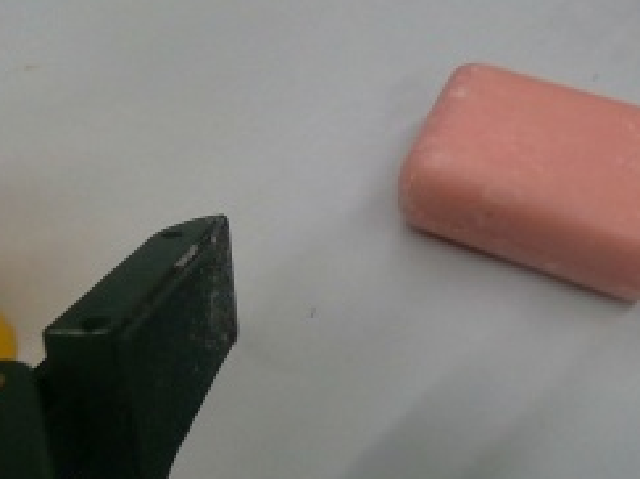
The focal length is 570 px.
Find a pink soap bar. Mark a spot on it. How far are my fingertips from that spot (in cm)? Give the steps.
Where the fingertips would meet: pixel (444, 256), depth ≈ 11.4 cm
Pink soap bar: pixel (554, 180), depth ≈ 14.9 cm
Forward = object depth − fingertip depth = 14.9 − 11.4 = 3.5 cm
Right of the fingertips ≈ 3.2 cm
Down from the fingertips ≈ -1.8 cm
Total distance = √(forward² + right² + down²) = √(3.5² + 3.2² + (-1.8)²) = 5.1 cm
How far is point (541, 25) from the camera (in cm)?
23.2
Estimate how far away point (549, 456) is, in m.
0.136
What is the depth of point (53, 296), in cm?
15.8
